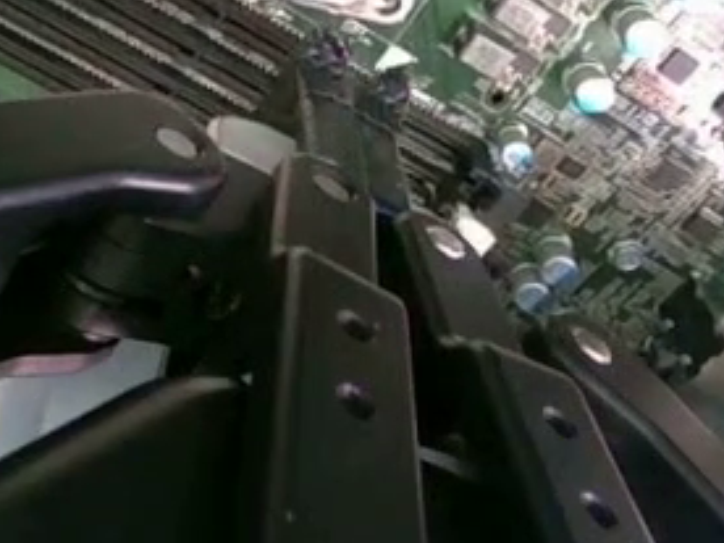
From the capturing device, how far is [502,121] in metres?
0.225

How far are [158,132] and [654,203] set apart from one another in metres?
0.156

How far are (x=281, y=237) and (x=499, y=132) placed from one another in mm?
128

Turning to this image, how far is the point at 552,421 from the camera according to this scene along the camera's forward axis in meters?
0.098

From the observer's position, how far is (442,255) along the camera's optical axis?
4.85 inches

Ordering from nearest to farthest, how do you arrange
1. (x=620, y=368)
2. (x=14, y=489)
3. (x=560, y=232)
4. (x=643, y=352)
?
(x=14, y=489) < (x=620, y=368) < (x=560, y=232) < (x=643, y=352)

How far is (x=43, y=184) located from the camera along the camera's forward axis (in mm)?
92

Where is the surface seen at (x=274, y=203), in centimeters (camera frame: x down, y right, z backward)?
(-0.7, -1.0, -11.2)

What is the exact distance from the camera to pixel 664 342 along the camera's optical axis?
258 millimetres

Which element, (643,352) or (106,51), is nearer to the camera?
(106,51)

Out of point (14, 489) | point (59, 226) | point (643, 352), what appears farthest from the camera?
point (643, 352)

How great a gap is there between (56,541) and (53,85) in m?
0.161

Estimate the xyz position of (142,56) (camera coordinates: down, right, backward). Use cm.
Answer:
(-4.4, -4.5, -20.8)

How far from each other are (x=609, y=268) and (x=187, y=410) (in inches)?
7.13

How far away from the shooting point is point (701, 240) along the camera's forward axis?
24.4 cm

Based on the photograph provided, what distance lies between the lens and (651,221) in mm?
242

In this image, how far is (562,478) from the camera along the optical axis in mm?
88

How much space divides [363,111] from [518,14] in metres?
0.067

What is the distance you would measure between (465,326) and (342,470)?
0.124 ft

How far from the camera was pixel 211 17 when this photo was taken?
0.203m

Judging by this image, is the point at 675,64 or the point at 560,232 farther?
the point at 560,232

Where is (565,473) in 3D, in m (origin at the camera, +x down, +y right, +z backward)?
(0.016, 0.016, -0.089)
